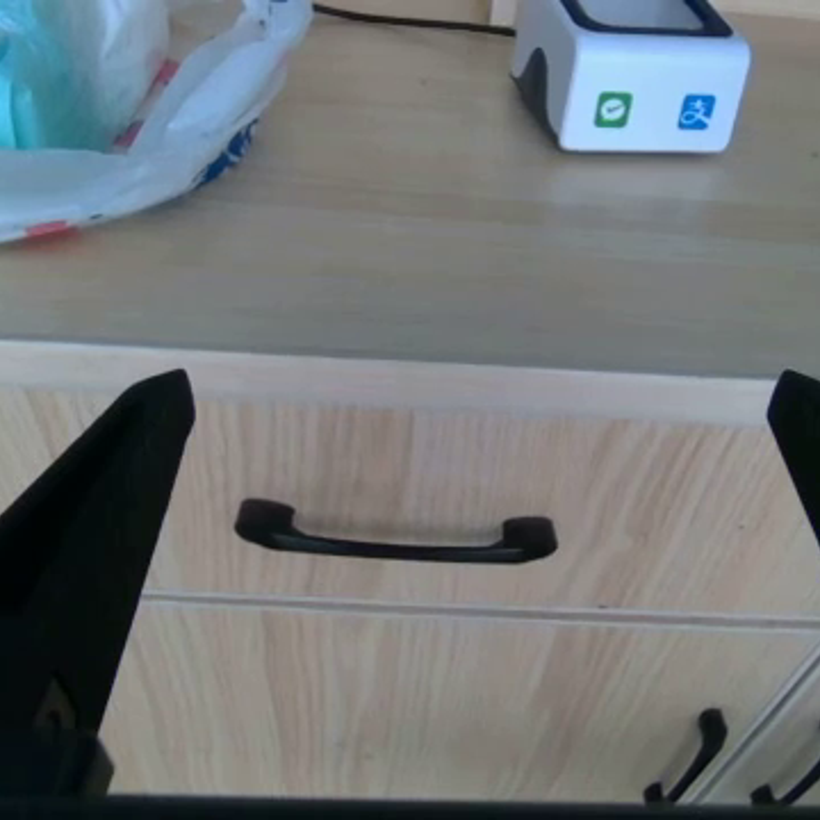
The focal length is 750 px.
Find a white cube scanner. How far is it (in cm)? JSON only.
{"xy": [632, 67], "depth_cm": 35.8}
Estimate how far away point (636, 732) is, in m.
0.44
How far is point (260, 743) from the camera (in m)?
0.45
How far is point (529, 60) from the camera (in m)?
0.41
